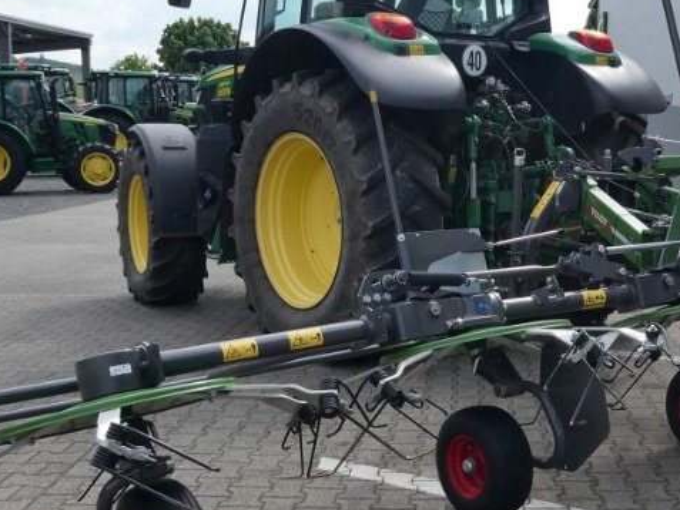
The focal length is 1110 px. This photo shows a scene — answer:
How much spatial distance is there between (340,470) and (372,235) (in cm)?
141

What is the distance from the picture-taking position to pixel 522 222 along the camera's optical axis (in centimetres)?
605

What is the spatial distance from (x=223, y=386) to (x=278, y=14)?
458cm

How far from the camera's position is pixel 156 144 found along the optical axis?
7834mm

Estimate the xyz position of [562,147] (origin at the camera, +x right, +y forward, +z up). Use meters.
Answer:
(1.31, 6.47, 0.64)

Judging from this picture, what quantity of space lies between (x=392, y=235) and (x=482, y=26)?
209cm

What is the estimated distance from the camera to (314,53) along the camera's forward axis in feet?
20.5

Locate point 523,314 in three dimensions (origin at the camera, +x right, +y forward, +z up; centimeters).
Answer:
(65, 387, -21)

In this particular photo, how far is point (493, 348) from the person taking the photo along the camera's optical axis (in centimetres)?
389

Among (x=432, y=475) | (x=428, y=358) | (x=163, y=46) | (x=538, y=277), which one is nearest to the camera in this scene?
(x=428, y=358)

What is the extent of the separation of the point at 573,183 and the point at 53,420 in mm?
3345

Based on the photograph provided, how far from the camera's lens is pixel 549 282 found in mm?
4565

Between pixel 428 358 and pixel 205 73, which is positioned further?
pixel 205 73

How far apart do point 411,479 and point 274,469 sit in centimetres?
57

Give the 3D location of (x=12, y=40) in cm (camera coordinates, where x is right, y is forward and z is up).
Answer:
(-1272, 4561, 837)

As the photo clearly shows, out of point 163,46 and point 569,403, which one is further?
point 163,46

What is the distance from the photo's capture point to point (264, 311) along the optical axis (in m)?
6.47

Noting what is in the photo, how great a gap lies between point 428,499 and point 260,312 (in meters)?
2.58

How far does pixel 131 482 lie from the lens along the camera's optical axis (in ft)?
9.81

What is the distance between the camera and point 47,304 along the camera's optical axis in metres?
8.70

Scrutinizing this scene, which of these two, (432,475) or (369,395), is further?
(432,475)

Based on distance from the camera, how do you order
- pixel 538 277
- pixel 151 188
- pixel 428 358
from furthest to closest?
pixel 151 188, pixel 538 277, pixel 428 358

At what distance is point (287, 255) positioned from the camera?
6.61m
